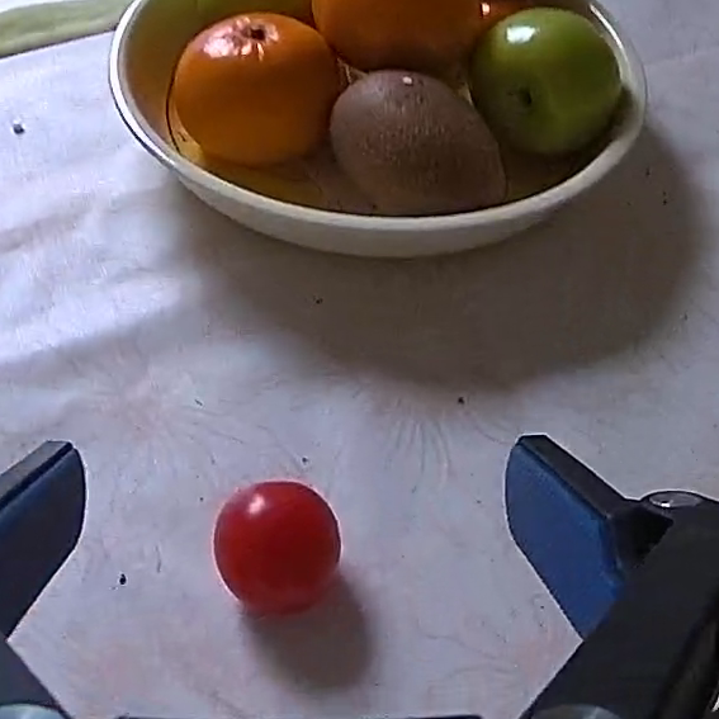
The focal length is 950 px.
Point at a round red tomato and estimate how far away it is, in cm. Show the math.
Pixel: (273, 534)
Opposite edges: (268, 481), (286, 611)
Apparent size = sqrt((286 - 268)^2 + (611 - 481)^2) = 131 px
Physical size ≈ 3.3 cm
Depth = focal length * physical size / apparent size = 950 * 3.3 / 131 = 23.9 cm
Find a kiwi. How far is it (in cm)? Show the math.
Pixel: (414, 145)
Opposite edges: (330, 142), (496, 142)
Apparent size = 496 - 330 = 166 px
Physical size ≈ 5.4 cm
Depth = focal length * physical size / apparent size = 950 * 5.4 / 166 = 30.9 cm
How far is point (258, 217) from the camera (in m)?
0.297
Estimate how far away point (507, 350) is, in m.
0.293
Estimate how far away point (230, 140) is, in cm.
32.3
